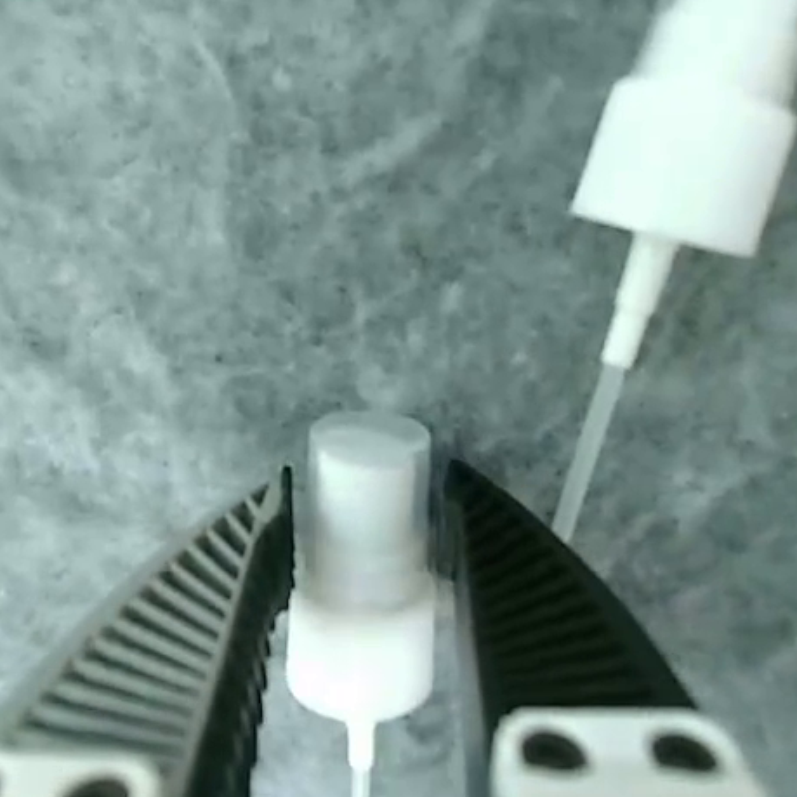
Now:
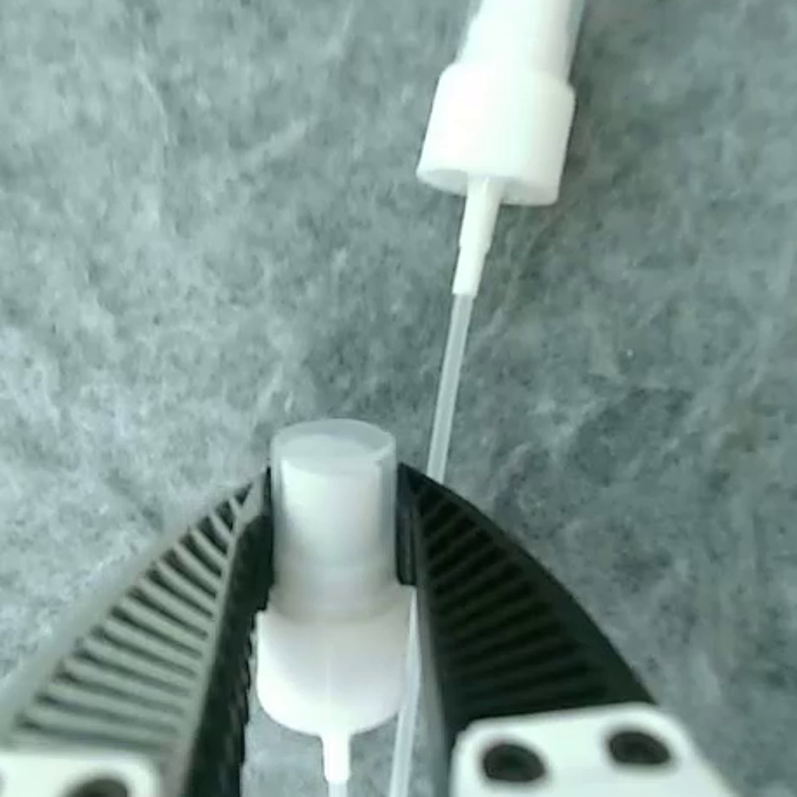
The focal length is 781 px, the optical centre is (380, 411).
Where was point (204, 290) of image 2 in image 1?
[278, 326]
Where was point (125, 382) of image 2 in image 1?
[181, 429]
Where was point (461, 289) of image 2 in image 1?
[613, 357]
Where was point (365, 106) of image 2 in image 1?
[498, 103]
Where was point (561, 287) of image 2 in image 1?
[717, 337]
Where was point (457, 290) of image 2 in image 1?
[608, 358]
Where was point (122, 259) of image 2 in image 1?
[174, 283]
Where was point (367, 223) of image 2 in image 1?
[488, 251]
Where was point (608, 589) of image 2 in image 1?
[720, 657]
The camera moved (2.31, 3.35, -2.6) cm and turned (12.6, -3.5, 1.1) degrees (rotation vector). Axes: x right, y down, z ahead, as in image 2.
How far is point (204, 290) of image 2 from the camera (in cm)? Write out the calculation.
Same point in image 1: (278, 326)
Lens distortion: small
Without the rotation = (278, 326) rotated by (-12.6, 3.5, -1.1) degrees = (326, 500)
Disparity in y = 500 - 290 = 210 px
Pixels from centre = 500 - 411 = 89 px
Depth = (focal length · move down - pixels from centre · move ahead) / disparity = (781 · 3.35 - 89 · (-2.6)) / 210 = (2616.35 - (-231.4)) / 210 = 2847.75 / 210 = 13.6 cm
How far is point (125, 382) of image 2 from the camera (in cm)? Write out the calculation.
Same point in image 1: (181, 429)
Lens distortion: small
Without the rotation = (181, 429) rotated by (-12.6, 3.5, -1.1) degrees = (228, 607)
Disparity in y = 607 - 382 = 225 px
Pixels from centre = 607 - 411 = 196 px
Depth = (focal length · move down - pixels from centre · move ahead) / disparity = (781 · 3.35 - 196 · (-2.6)) / 225 = (2616.35 - (-509.6)) / 225 = 3125.95 / 225 = 13.9 cm
